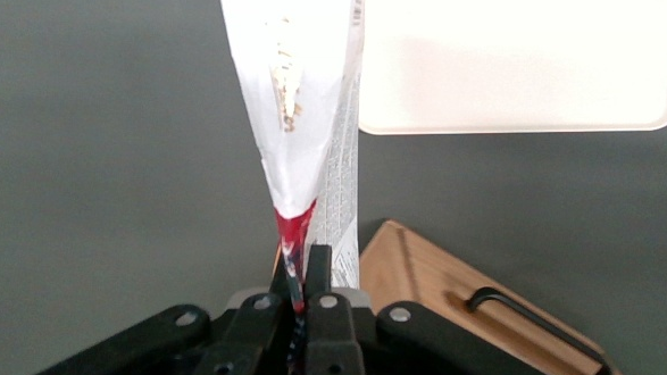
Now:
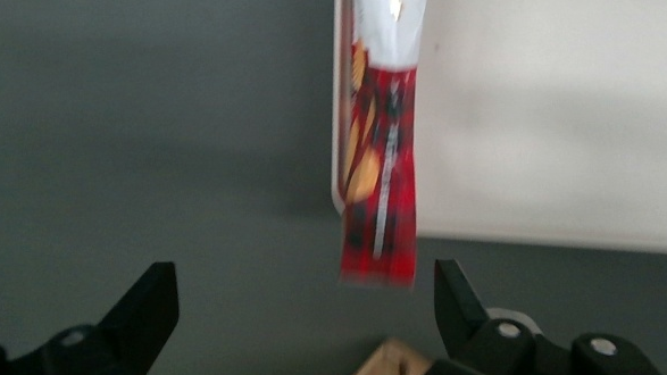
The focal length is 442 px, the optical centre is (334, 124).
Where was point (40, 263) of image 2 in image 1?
[133, 188]
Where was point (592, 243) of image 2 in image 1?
[514, 138]
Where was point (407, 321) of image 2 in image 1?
[399, 206]
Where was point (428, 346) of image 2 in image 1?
[415, 223]
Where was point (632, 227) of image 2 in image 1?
[538, 125]
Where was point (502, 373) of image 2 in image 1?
on the gripper
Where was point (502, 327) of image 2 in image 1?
on the gripper
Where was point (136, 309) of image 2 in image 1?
on the gripper
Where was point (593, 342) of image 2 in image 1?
on the gripper
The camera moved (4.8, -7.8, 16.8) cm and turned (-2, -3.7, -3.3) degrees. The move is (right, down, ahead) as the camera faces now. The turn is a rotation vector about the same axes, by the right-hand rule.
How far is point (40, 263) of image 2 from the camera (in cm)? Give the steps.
Match in image 1: (133, 188)
Lens distortion: small
Corrected for the turn = (133, 188) rotated by (2, 3.7, 3.3) degrees = (164, 160)
Shift in x = 164 - 40 = 124 px
Pixels from centre = 164 - 334 = -170 px
Depth = (focal length * move right - pixels from centre * move ahead) / shift = (442 * 4.8 - (-170) * 16.8) / 124 = (2121.6 - (-2856)) / 124 = 4977.6 / 124 = 40.1 cm
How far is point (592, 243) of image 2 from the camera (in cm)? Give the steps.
Match in image 1: (514, 138)
Lens distortion: small
Corrected for the turn = (514, 138) rotated by (2, 3.7, 3.3) degrees = (547, 134)
Shift in y = 134 - 243 = -109 px
Pixels from centre = 134 - 124 = 10 px
Depth = (focal length * move down - pixels from centre * move ahead) / shift = (442 * (-7.8) - 10 * 16.8) / (-109) = (-3447.6 - 168) / (-109) = -3615.6 / (-109) = 33.2 cm
